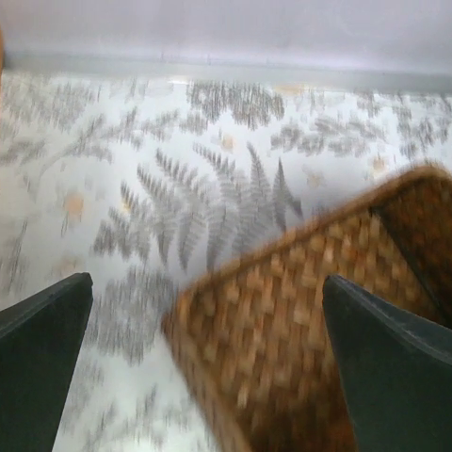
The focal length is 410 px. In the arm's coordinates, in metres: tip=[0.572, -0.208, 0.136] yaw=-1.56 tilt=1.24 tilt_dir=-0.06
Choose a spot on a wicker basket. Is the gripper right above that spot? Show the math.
Wicker basket: pixel (407, 240)
Where the gripper would land: (181, 316)
Gap right in the picture ~ 0.172 m
Gap up in the picture ~ 0.064 m
Picture right, in the arm's axes = (cos(yaw), sin(yaw)) = (cos(-1.56), sin(-1.56)) = (0.011, -1.000)
Picture up, in the arm's axes = (-sin(yaw), cos(yaw)) = (1.000, 0.011)
Move = gap right * picture right + gap up * picture up = 0.172 * (0.011, -1.000) + 0.064 * (1.000, 0.011) = (0.066, -0.171) m
Target = tip + move = (0.572, -0.208) + (0.066, -0.171) = (0.638, -0.379) m
Length of the move = sqrt(0.066**2 + (-0.171)**2) = 0.183 m
Lined up (within 0.02 m)? 0.183 >= 0.02, so no
